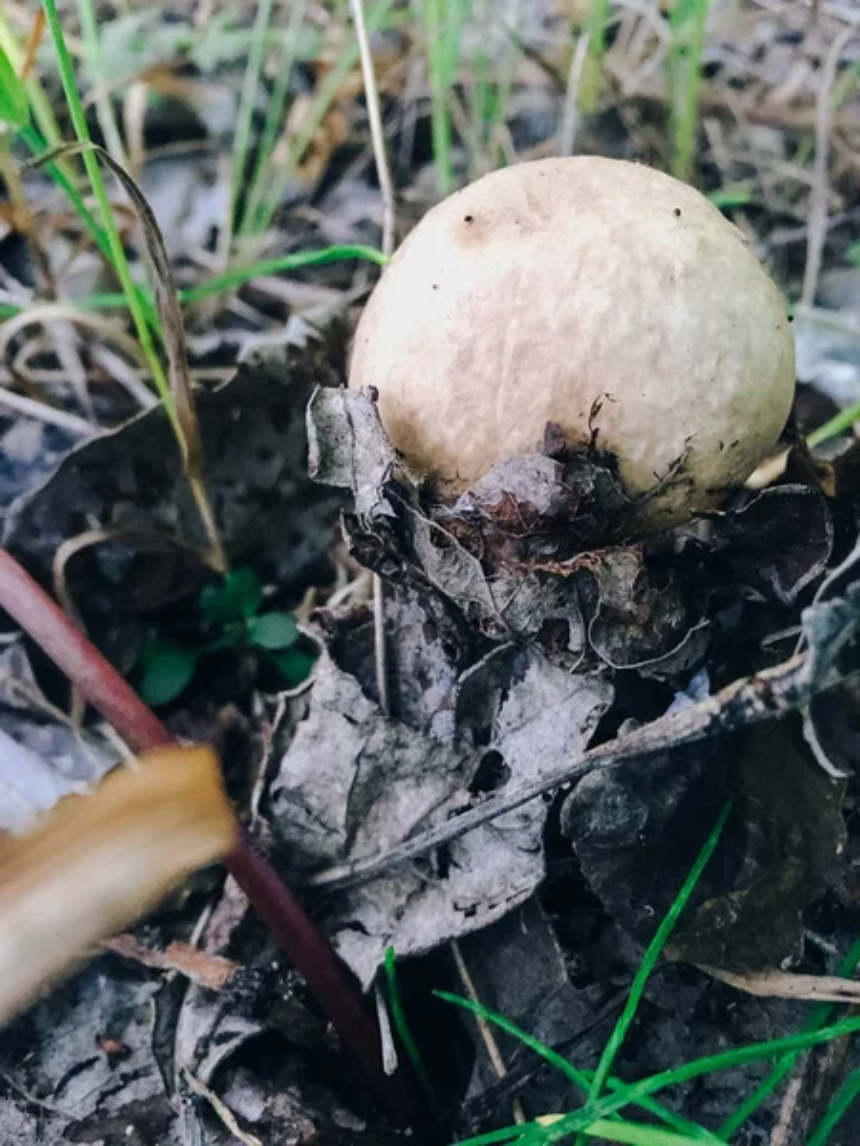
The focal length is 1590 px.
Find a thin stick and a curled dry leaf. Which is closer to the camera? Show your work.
Thin stick: at (820, 170), depth ≈ 24.4 cm
Curled dry leaf: at (515, 547), depth ≈ 17.3 cm
Depths: 17.3 < 24.4
Closer: curled dry leaf
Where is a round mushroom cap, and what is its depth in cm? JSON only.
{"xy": [580, 333], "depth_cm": 16.6}
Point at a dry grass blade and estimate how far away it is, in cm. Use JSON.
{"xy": [169, 335], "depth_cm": 19.5}
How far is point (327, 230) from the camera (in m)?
0.27
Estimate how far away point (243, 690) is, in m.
0.21
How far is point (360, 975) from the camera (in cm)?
17.9
